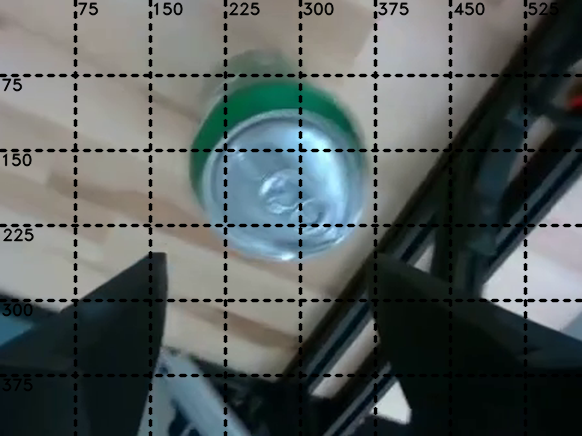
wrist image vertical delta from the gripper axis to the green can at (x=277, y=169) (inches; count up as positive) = +0.7
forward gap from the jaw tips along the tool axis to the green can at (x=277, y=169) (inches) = 1.4
